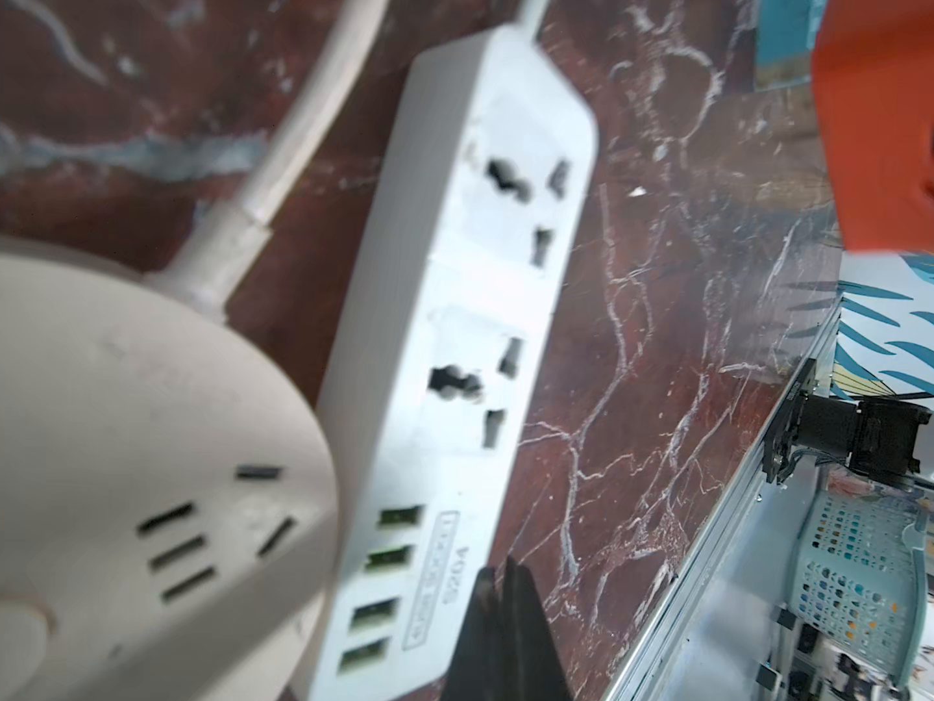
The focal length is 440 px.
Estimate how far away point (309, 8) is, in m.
0.098
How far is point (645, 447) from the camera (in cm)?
27.3
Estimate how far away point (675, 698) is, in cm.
40.3
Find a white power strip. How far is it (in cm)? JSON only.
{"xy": [473, 325], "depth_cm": 11.0}
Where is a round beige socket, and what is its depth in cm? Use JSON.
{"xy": [49, 453], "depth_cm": 5.9}
